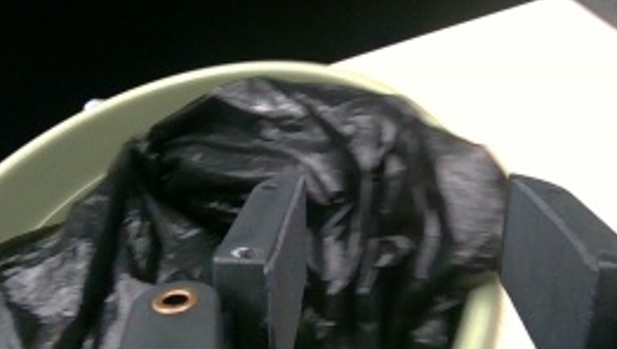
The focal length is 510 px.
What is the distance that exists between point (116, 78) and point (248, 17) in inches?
13.60

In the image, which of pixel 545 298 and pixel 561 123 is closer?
pixel 545 298

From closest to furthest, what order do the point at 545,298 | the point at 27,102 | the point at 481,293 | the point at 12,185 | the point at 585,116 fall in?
1. the point at 545,298
2. the point at 481,293
3. the point at 12,185
4. the point at 585,116
5. the point at 27,102

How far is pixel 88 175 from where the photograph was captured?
0.257 meters

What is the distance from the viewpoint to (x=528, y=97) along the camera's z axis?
0.478 metres

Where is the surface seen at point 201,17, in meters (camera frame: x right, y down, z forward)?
(-0.242, -0.359, 1.197)

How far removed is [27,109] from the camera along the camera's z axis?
49.93 inches

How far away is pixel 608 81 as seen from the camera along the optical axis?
470 millimetres

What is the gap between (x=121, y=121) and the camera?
10.03 inches

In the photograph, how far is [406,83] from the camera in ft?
1.744

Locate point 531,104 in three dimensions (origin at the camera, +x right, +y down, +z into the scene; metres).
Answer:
(0.212, -0.066, 0.470)

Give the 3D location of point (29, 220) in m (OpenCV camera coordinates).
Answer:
(-0.125, 0.021, 0.243)

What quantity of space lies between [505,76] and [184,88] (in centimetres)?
36.6

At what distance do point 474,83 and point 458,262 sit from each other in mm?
406

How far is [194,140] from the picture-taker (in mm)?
213

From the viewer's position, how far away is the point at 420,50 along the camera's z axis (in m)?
0.568

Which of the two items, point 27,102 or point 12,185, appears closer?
point 12,185

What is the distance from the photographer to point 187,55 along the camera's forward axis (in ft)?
4.107

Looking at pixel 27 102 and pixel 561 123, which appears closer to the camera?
pixel 561 123

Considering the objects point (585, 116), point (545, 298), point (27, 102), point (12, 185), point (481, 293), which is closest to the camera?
point (545, 298)

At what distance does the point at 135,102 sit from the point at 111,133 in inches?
0.73

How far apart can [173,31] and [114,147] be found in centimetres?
102.2
